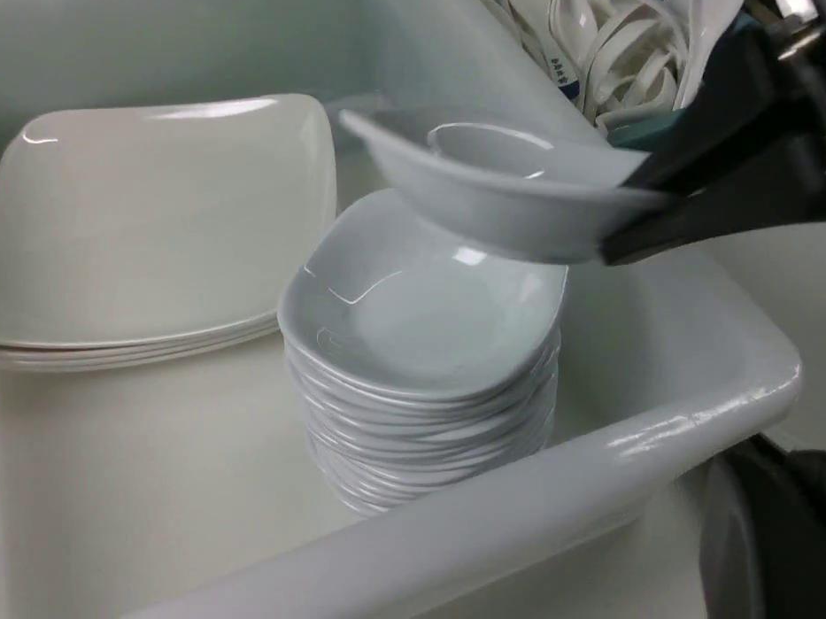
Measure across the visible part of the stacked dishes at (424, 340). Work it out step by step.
True size ≈ 12.5 cm
Endpoints: (292, 374), (561, 306)
Size in pixels = √((561 − 292)² + (374 − 306)²) = 277 px
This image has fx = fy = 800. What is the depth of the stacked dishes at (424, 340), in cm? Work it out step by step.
Distance = focal length × true size / size in pixels = 800 × 12.5 / 277 = 36.1 cm
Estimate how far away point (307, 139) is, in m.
0.607
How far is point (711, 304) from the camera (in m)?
0.368
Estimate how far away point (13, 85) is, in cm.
59.9
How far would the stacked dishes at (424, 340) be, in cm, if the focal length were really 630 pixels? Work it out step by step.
Distance = focal length × true size / size in pixels = 630 × 12.5 / 277 = 28.4 cm
